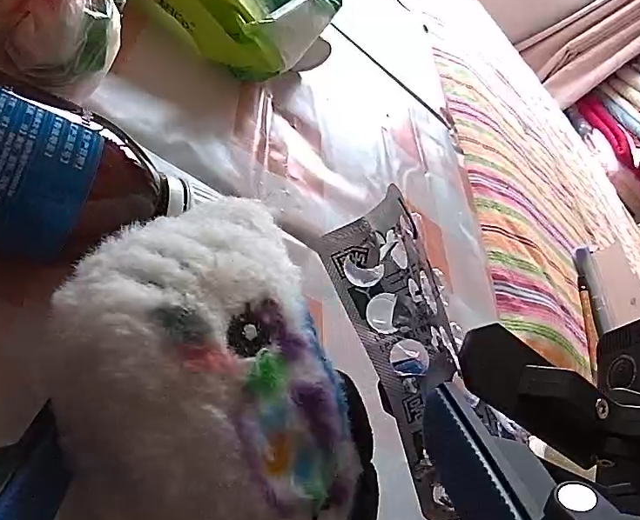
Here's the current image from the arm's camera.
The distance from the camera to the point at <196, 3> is 22 cm.
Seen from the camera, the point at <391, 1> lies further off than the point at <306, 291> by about 37 cm.
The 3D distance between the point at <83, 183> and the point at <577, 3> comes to 316 cm.
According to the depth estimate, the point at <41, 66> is 12 cm from the camera.
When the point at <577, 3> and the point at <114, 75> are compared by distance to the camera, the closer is the point at <114, 75>.
